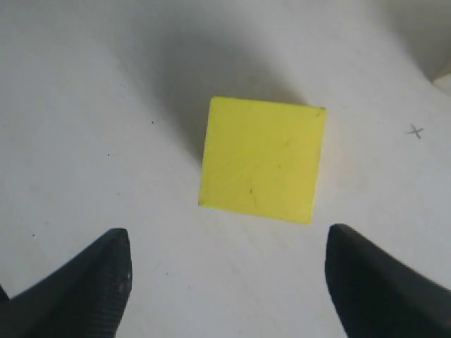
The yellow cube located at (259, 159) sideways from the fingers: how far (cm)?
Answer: right by 1.7 cm
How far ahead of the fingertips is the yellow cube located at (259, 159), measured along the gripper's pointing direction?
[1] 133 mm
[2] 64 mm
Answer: [2]
